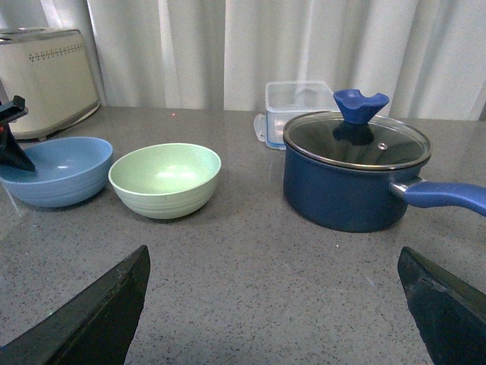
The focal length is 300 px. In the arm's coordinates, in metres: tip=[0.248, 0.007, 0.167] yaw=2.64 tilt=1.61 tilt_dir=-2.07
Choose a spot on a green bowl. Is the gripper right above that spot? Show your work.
Green bowl: at (165, 179)
Where the gripper would land: below the image
Error right in the image ≈ -0.122 m
Error up in the image ≈ 0.295 m
Image right, in the arm's axes = (cos(yaw), sin(yaw)) = (cos(2.64), sin(2.64)) = (-0.877, 0.481)
Image up, in the arm's axes = (-sin(yaw), cos(yaw)) = (-0.481, -0.877)
Move = error right * image right + error up * image up = -0.122 * (-0.877, 0.481) + 0.295 * (-0.481, -0.877) = (-0.035, -0.317) m
Goal = tip + move = (0.248, 0.007) + (-0.035, -0.317) = (0.213, -0.310) m
Distance to move = sqrt((-0.035)^2 + (-0.317)^2) = 0.319 m
Lined up (within 0.02 m)? 0.319 >= 0.02, so no
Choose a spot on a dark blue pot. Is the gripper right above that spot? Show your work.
Dark blue pot: at (353, 179)
Where the gripper would land: below the image
Error right in the image ≈ 0.097 m
Error up in the image ≈ 0.190 m
Image right, in the arm's axes = (cos(yaw), sin(yaw)) = (cos(2.64), sin(2.64)) = (-0.877, 0.481)
Image up, in the arm's axes = (-sin(yaw), cos(yaw)) = (-0.481, -0.877)
Move = error right * image right + error up * image up = 0.097 * (-0.877, 0.481) + 0.190 * (-0.481, -0.877) = (-0.176, -0.120) m
Goal = tip + move = (0.248, 0.007) + (-0.176, -0.120) = (0.072, -0.113) m
Distance to move = sqrt((-0.176)^2 + (-0.120)^2) = 0.213 m
Lined up (within 0.02 m)? 0.213 >= 0.02, so no
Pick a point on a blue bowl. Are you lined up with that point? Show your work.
Blue bowl: at (57, 171)
Where the gripper would land: below the image
Error right in the image ≈ -0.279 m
Error up in the image ≈ 0.310 m
Image right, in the arm's axes = (cos(yaw), sin(yaw)) = (cos(2.64), sin(2.64)) = (-0.877, 0.481)
Image up, in the arm's axes = (-sin(yaw), cos(yaw)) = (-0.481, -0.877)
Move = error right * image right + error up * image up = -0.279 * (-0.877, 0.481) + 0.310 * (-0.481, -0.877) = (0.096, -0.406) m
Goal = tip + move = (0.248, 0.007) + (0.096, -0.406) = (0.344, -0.399) m
Distance to move = sqrt(0.096^2 + (-0.406)^2) = 0.417 m
Lined up (within 0.02 m)? 0.417 >= 0.02, so no
